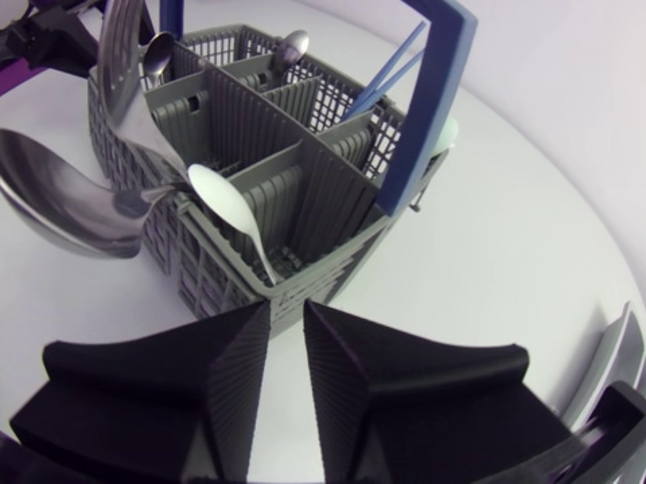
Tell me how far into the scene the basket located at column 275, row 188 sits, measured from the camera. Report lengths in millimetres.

173 millimeters.

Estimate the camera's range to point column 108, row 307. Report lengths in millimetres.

185 millimeters.

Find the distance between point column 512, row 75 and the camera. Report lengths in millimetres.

473 millimeters.

